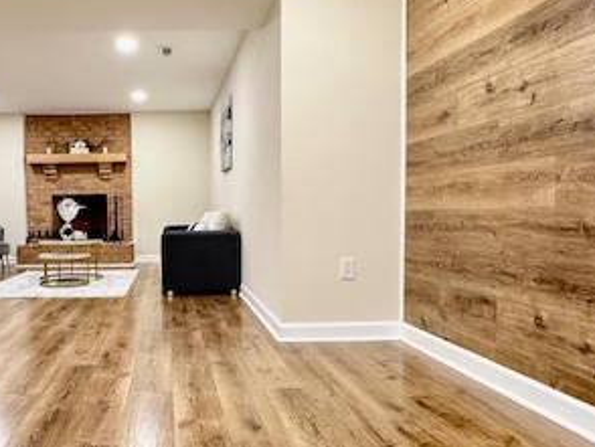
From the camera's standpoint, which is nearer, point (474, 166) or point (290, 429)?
point (290, 429)

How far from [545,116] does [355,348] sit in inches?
58.8

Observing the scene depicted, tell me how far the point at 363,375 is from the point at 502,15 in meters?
1.68

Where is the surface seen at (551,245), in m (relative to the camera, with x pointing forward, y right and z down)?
(2.09, 0.87, 0.09)

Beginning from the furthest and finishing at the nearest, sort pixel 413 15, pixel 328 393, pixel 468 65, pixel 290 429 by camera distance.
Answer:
pixel 413 15 → pixel 468 65 → pixel 328 393 → pixel 290 429

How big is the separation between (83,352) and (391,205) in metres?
2.00

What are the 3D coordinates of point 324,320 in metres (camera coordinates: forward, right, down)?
(3.09, 0.11, 0.59)

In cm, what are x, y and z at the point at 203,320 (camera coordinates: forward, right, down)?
(346, -71, 71)

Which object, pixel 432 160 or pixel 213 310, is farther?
pixel 213 310

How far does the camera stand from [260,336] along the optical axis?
3.09 m

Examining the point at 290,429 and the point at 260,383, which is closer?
the point at 290,429

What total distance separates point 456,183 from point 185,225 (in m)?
5.35

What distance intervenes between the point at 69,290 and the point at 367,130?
129 inches

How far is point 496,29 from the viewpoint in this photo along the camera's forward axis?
2.38 meters

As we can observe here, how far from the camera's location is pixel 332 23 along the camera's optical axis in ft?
10.0

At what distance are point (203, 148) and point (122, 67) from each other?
8.56ft

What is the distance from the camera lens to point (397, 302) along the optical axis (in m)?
3.21

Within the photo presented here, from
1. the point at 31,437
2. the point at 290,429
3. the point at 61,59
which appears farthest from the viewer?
the point at 61,59

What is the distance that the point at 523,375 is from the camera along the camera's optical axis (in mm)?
2234

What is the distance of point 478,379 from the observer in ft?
8.15

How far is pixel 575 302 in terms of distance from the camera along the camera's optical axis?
200 cm

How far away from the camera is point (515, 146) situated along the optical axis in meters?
2.27

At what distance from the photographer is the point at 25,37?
12.9 feet
